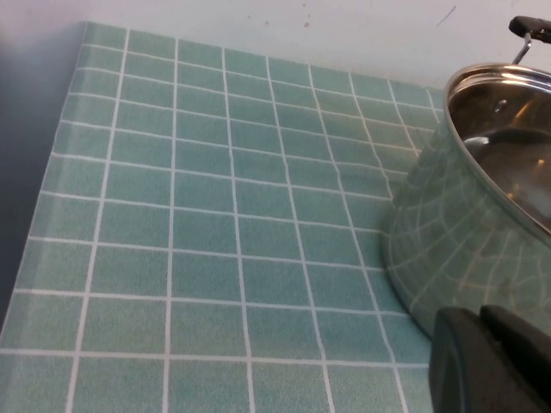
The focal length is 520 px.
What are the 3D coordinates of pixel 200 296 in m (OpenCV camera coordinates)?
(-0.050, 0.058, 0.358)

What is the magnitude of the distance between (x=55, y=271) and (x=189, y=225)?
0.333 ft

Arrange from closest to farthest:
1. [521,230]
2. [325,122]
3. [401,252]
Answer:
[521,230]
[401,252]
[325,122]

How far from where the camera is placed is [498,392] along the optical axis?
0.254ft

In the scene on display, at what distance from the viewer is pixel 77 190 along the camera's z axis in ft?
1.302

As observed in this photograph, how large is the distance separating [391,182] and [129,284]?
27.5 centimetres

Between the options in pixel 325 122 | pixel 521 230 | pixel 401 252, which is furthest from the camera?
pixel 325 122

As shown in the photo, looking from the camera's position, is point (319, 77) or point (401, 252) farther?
point (319, 77)

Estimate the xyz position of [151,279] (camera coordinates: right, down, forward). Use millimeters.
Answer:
(-83, 45, 358)

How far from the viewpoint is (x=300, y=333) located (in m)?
0.358

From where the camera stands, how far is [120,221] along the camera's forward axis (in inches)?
15.22

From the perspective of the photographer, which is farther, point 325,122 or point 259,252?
point 325,122

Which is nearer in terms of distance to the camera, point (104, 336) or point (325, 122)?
point (104, 336)

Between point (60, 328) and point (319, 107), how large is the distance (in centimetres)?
36.1

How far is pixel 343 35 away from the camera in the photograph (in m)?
0.605

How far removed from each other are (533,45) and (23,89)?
60.4 centimetres

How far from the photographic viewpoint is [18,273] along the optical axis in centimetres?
33.5

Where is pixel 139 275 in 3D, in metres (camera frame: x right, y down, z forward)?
(-0.091, 0.043, 0.357)

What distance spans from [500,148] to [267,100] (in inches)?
9.20

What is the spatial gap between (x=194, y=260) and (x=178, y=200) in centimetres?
6.2

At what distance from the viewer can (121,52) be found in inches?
21.36

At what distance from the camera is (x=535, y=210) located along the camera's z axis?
18.86 inches

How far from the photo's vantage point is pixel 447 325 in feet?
0.341
